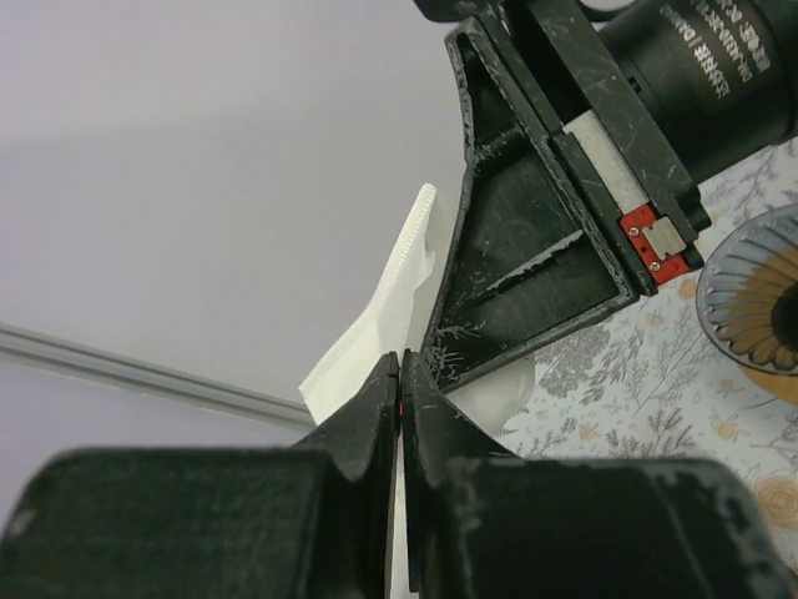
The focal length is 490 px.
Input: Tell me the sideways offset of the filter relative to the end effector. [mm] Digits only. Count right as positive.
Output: +237
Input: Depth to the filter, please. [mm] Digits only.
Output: 330
